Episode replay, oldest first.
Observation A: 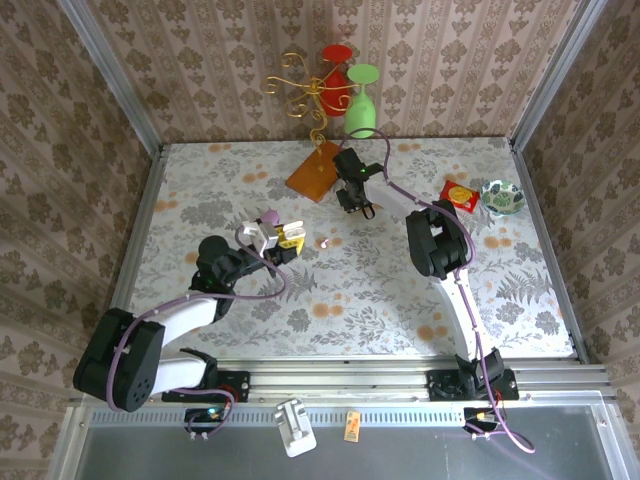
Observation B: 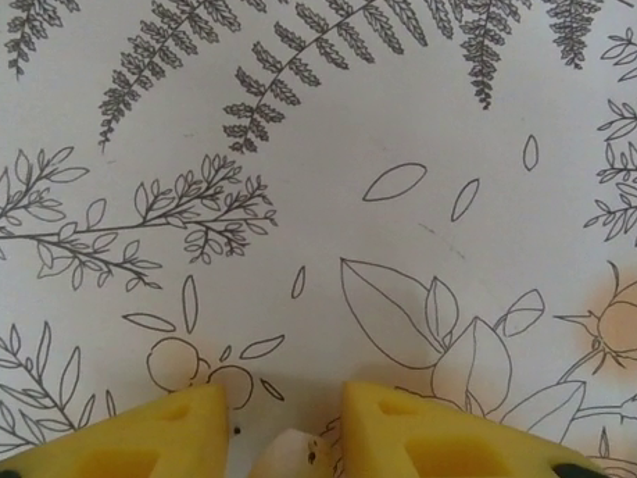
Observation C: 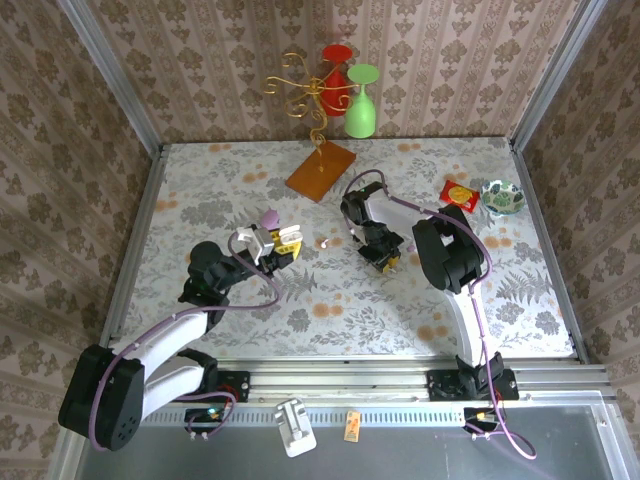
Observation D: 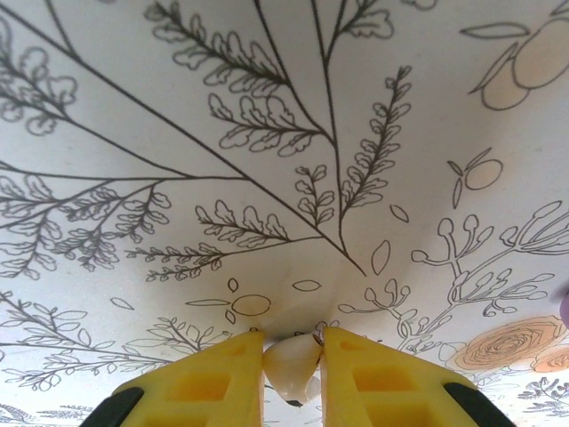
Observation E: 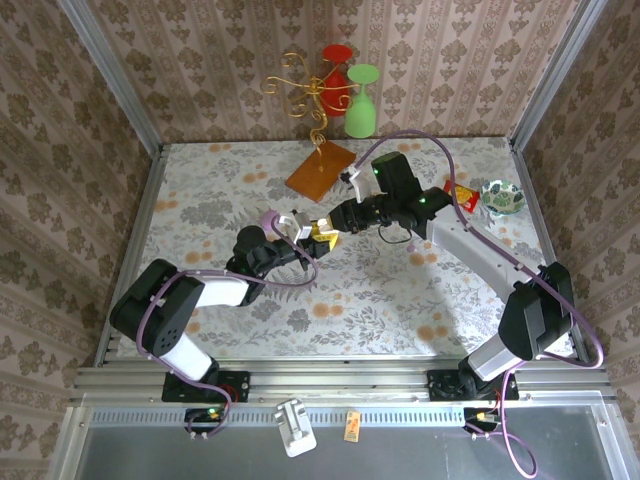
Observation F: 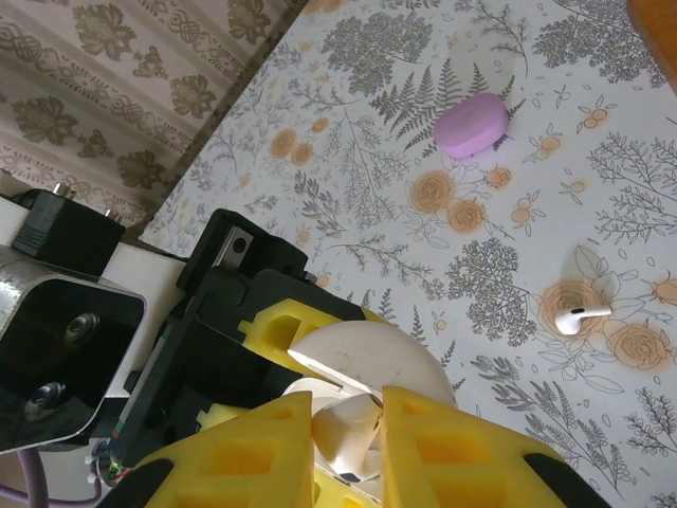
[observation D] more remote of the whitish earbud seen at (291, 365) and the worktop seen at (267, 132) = the whitish earbud
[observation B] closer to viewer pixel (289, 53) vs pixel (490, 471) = pixel (490, 471)
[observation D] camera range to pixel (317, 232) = 0.066 meters
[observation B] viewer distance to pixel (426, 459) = 0.075 meters
